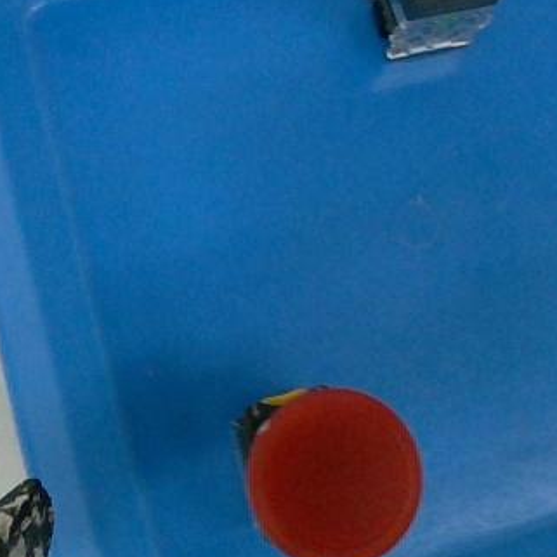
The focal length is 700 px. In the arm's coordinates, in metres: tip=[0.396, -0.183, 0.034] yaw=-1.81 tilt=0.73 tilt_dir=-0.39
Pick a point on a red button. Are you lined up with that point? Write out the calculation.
Red button: pixel (332, 476)
Spot straight below the gripper: (299, 497)
Offset right in the image ≈ 0.007 m
Offset up in the image ≈ 0.004 m
Image right, in the arm's axes = (cos(yaw), sin(yaw)) = (cos(-1.81), sin(-1.81)) = (-0.237, -0.972)
Image up, in the arm's axes = (-sin(yaw), cos(yaw)) = (0.972, -0.237)
Move = offset right · image right + offset up · image up = 0.007 · (-0.237, -0.972) + 0.004 · (0.972, -0.237) = (0.002, -0.008) m
Target = tip + move = (0.396, -0.183) + (0.002, -0.008) = (0.398, -0.191) m
Length of the move = √(0.002² + (-0.008)²) = 0.008 m
Lined up (within 0.02 m)? 0.008 < 0.02, so yes
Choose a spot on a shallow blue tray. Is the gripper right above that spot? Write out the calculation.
Shallow blue tray: pixel (45, 432)
Spot straight below the gripper: (299, 497)
Offset right in the image ≈ -0.062 m
Offset up in the image ≈ 0.018 m
Image right, in the arm's axes = (cos(yaw), sin(yaw)) = (cos(-1.81), sin(-1.81)) = (-0.237, -0.972)
Image up, in the arm's axes = (-sin(yaw), cos(yaw)) = (0.972, -0.237)
Move = offset right · image right + offset up · image up = -0.062 · (-0.237, -0.972) + 0.018 · (0.972, -0.237) = (0.032, 0.056) m
Target = tip + move = (0.396, -0.183) + (0.032, 0.056) = (0.428, -0.127) m
Length of the move = √(0.032² + 0.056²) = 0.064 m
Lined up (within 0.02 m)? 0.064 ≥ 0.02, so no
